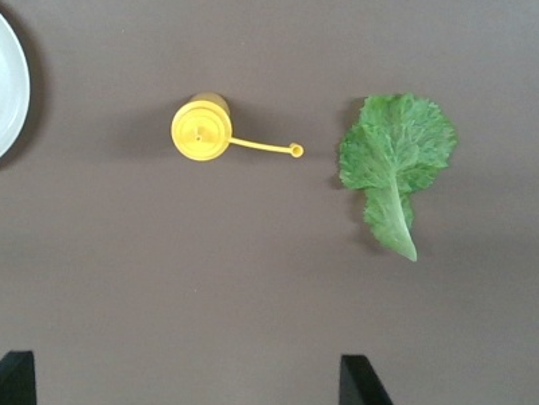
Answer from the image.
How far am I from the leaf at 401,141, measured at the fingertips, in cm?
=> 42.3 cm
